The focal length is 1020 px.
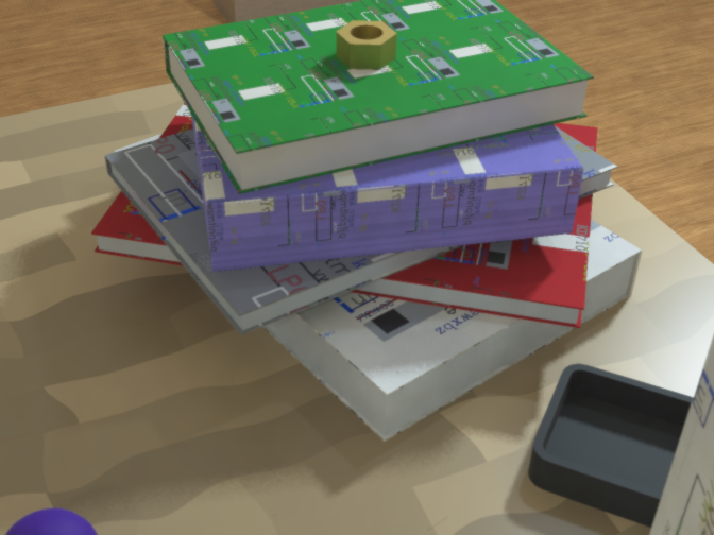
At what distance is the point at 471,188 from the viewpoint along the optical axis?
465 millimetres

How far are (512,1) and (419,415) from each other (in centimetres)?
210.8

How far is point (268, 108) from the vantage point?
46.4 cm

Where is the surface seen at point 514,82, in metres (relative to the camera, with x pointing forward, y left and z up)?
(0.487, -0.075, 0.088)

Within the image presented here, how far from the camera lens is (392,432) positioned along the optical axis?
463 mm

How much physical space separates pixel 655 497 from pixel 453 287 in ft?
0.43

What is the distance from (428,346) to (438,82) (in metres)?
0.13

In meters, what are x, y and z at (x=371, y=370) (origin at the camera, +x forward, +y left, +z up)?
(0.452, -0.006, -0.046)

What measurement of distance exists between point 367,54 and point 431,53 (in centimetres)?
3.8

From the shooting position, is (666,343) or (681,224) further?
(681,224)

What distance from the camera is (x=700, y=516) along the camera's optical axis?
280mm

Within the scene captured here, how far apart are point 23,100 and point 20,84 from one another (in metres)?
0.07

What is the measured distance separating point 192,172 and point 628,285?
0.778 ft

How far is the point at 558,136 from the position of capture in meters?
0.49

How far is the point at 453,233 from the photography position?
0.48 meters

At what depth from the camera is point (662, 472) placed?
0.45 metres

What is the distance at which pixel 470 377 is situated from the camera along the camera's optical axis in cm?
48.4

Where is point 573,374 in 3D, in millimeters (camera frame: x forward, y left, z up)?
(473, -100, -49)

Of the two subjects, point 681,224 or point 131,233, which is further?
point 681,224

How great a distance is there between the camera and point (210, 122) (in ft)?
1.56
